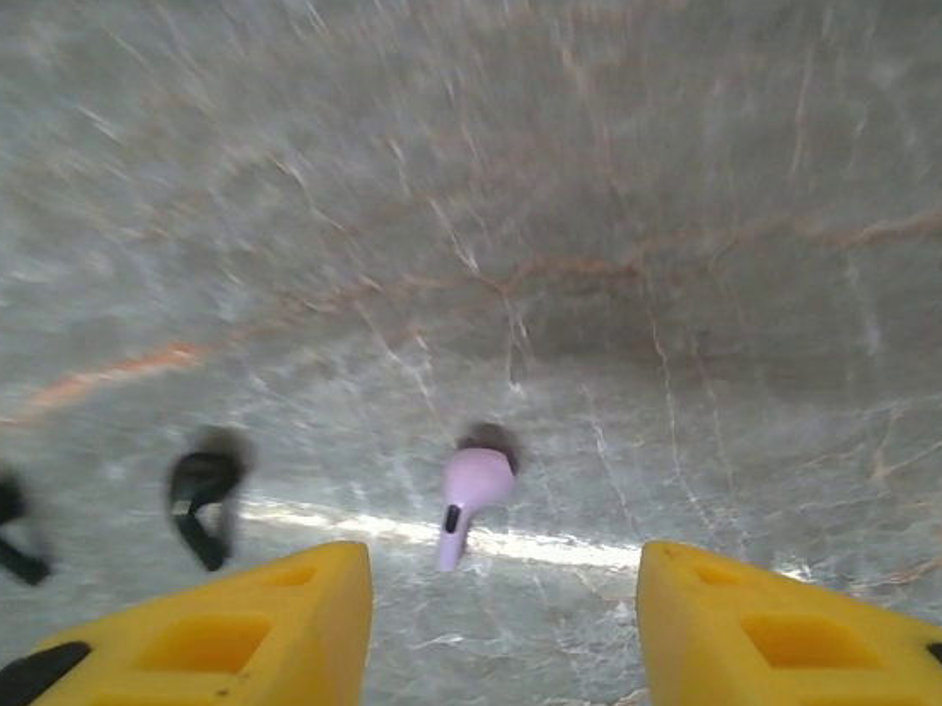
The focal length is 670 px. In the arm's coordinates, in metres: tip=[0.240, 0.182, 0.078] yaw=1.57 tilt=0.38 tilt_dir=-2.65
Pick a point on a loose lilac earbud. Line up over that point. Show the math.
Loose lilac earbud: pixel (471, 488)
Where the gripper would land: (555, 438)
Error right in the picture ≈ -0.017 m
Error up in the picture ≈ -0.009 m
Picture right, in the arm's axes = (cos(yaw), sin(yaw)) = (cos(1.57), sin(1.57)) = (0.001, 1.000)
Picture up, in the arm's axes = (-sin(yaw), cos(yaw)) = (-1.000, 0.001)
Move = error right × picture right + error up × picture up = -0.017 × (0.001, 1.000) + (-0.009) × (-1.000, 0.001) = (0.009, -0.017) m
New position = tip + move = (0.240, 0.182) + (0.009, -0.017) = (0.249, 0.165) m
Length of the move = √(0.009² + (-0.017)²) = 0.019 m
Already lined up (within 0.02 m)? 0.019 < 0.02, so yes
